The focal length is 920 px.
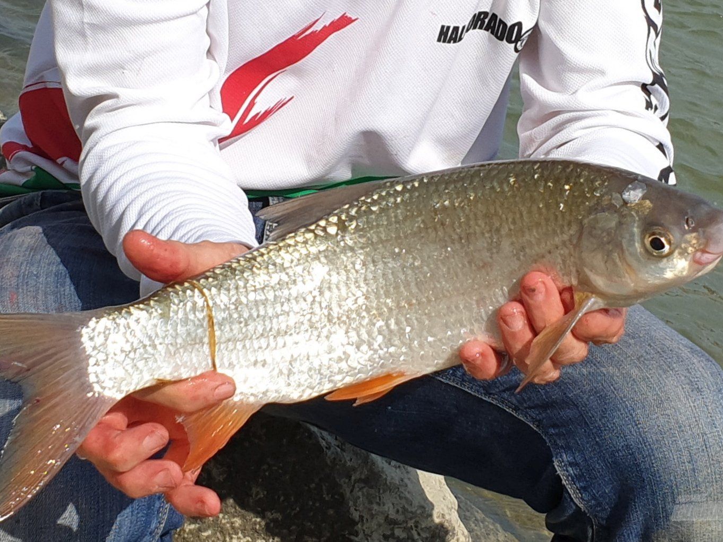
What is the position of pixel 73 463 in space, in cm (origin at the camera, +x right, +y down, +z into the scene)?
(-66, 44, 209)

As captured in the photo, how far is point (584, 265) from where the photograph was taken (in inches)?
75.2

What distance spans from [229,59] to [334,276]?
2.85 feet

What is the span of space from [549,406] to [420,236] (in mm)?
522

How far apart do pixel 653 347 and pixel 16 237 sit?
5.27 ft

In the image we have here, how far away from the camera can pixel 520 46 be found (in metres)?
2.54

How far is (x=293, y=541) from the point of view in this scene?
2641 mm

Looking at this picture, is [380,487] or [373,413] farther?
[380,487]

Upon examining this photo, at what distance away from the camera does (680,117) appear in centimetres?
690

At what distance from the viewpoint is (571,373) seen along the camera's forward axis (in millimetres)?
2155

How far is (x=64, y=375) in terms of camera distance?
1652 mm

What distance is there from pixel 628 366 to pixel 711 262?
1.13 feet

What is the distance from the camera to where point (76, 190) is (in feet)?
8.38

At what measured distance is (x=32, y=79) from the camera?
100 inches

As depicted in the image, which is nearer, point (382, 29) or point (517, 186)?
point (517, 186)

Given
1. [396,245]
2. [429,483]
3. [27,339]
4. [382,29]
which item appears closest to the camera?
[27,339]

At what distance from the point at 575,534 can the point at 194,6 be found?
5.08 ft

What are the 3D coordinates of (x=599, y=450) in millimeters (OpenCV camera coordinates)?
(530, 401, 2067)

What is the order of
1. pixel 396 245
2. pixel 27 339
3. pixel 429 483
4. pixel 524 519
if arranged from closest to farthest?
1. pixel 27 339
2. pixel 396 245
3. pixel 429 483
4. pixel 524 519

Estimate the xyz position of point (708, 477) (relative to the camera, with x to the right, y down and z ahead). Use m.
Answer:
(0.74, 0.44, 1.99)

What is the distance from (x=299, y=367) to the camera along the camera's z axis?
1.85 meters

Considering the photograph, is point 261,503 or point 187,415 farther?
point 261,503

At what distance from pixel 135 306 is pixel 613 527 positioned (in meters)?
1.16
